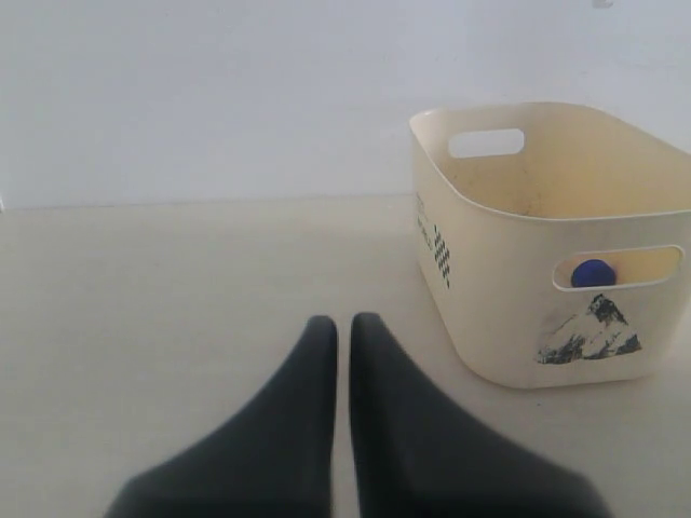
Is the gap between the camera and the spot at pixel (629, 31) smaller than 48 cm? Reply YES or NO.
NO
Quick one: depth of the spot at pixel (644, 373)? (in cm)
39.0
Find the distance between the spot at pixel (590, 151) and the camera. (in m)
0.494
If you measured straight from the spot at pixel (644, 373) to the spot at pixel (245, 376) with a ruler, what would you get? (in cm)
29.6
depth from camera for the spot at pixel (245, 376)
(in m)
0.417
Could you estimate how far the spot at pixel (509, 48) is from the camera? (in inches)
24.3
